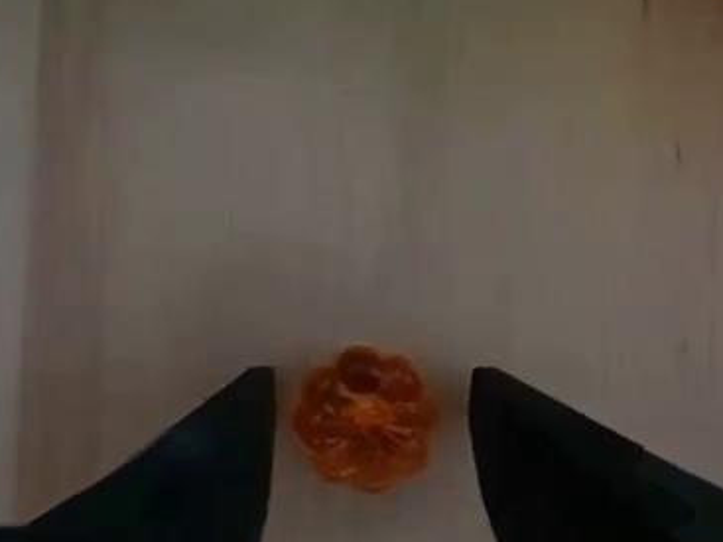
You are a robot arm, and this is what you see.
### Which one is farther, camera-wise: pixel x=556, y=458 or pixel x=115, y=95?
The farther one is pixel x=115, y=95.

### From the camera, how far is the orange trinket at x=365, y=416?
3.8 in or so.

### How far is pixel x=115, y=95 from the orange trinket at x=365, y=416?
approx 2.6 in

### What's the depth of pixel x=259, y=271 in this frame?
The camera is 4.1 in from pixel x=259, y=271.

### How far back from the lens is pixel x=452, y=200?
I'd say 4.3 in.

